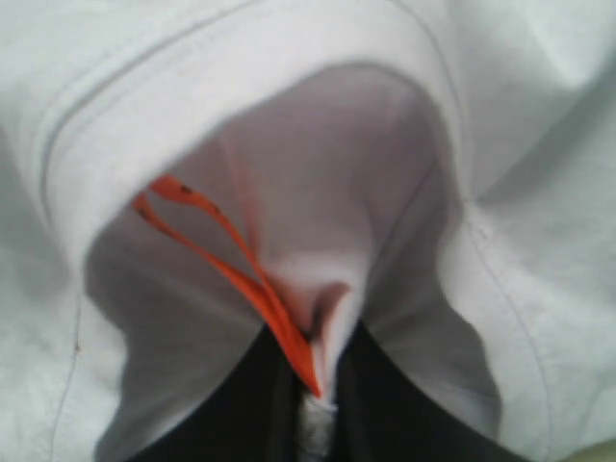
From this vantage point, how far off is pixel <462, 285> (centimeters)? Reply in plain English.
From the viewpoint of this photo, pixel <462, 285> is 11.8 centimeters away.
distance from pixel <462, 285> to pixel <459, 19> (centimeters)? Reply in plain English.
distance from pixel <462, 285> to pixel <459, 19> is roughly 6.3 centimeters
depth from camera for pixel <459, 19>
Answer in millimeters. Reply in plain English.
The distance between the lens and pixel <459, 19> is 108 millimeters.
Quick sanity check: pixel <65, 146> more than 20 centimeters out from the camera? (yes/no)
No.
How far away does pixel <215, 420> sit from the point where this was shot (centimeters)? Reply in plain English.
The camera sees pixel <215, 420> at a depth of 6.8 centimeters.
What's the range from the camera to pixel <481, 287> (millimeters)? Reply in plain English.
From the viewpoint of this photo, pixel <481, 287> is 118 millimeters away.
